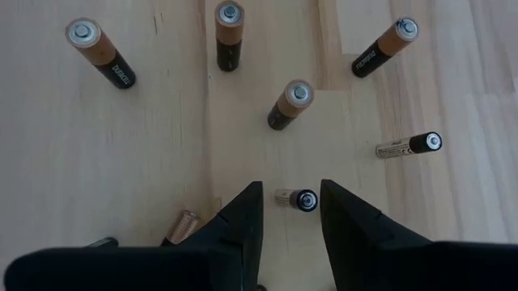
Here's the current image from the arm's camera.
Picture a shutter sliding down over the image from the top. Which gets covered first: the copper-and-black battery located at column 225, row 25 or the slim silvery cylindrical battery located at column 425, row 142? The copper-and-black battery.
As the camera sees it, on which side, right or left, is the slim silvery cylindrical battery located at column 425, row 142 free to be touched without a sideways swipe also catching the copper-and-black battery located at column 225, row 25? Right.
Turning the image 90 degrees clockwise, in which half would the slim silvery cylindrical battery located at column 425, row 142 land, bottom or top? Bottom.
